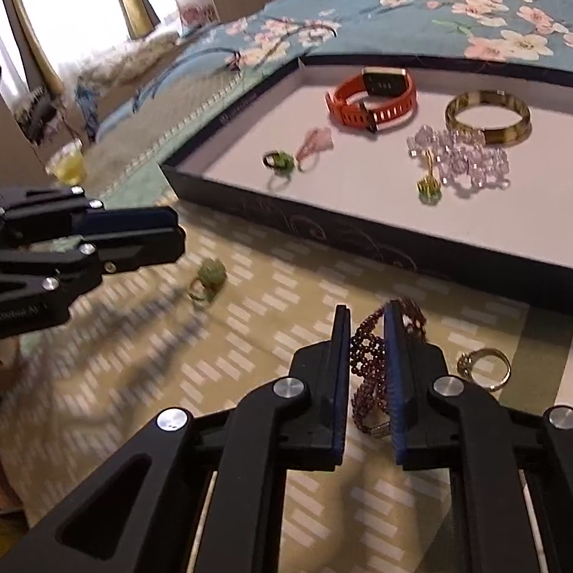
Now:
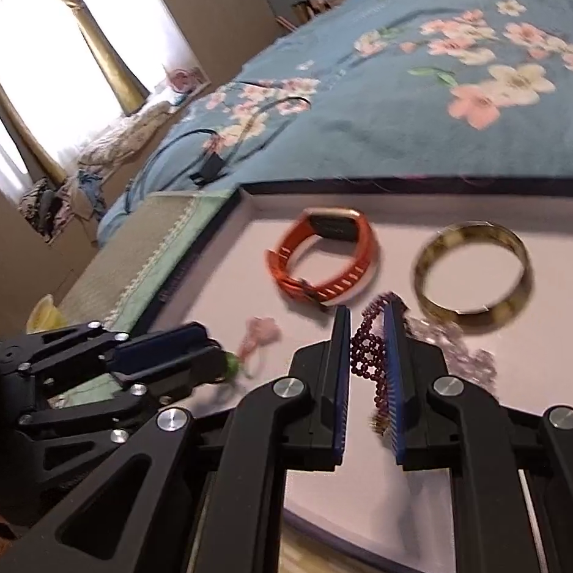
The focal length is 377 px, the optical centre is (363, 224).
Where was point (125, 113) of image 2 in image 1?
[132, 37]
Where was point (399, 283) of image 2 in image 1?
[433, 120]
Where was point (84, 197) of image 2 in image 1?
[79, 110]
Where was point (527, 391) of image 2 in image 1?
[530, 180]
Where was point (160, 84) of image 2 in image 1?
[170, 16]
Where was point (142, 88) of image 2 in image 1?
[153, 16]
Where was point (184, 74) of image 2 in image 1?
[196, 10]
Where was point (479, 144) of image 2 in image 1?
hidden
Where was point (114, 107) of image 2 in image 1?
[122, 31]
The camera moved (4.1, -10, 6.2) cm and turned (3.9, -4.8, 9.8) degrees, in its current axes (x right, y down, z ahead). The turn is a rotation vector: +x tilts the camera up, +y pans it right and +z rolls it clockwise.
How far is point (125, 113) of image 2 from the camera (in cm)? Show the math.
Match in image 1: (132, 37)
Lens distortion: too large to triangulate
Estimated depth ~ 207.1 cm
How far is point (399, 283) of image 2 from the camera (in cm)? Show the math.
Match in image 1: (433, 120)
Lens distortion: small
Without the rotation = (433, 120) rotated by (-3.9, 4.8, -9.8) degrees = (448, 133)
Parallax in y = 133 - 283 = -150 px
Pixels from centre = 133 - 224 = -91 px
Depth = (focal length * move down - pixels from centre * move ahead) / parallax = (377 * (-10) - (-91) * 6.2) / (-150) = (-3770 - (-564.2)) / (-150) = -3205.8 / (-150) = 21.4 cm
